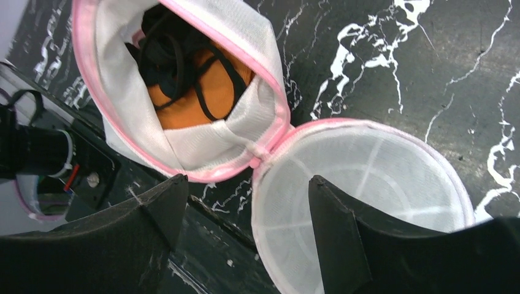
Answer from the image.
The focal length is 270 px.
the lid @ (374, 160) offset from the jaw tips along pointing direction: 4.6 centimeters.
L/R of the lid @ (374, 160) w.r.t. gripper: Right.
